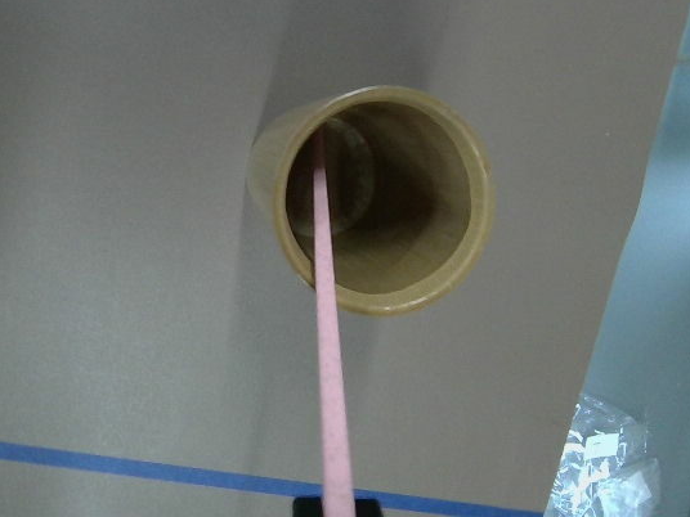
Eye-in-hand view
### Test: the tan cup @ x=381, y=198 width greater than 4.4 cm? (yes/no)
yes

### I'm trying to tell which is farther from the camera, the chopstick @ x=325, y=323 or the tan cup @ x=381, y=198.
the tan cup

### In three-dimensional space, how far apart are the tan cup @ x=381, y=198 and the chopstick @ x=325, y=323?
14.6 cm

